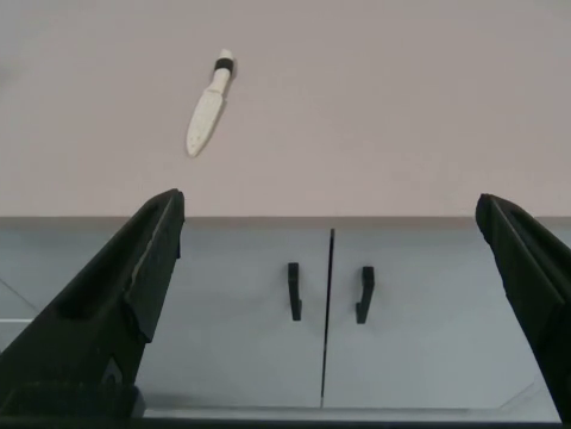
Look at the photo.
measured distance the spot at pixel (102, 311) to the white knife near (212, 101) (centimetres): 37.9
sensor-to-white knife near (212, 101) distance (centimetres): 42.9
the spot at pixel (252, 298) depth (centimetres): 49.1
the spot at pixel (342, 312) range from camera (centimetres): 50.2
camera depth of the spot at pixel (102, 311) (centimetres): 8.1
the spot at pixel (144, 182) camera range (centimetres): 35.2
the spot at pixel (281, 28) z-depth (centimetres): 55.1
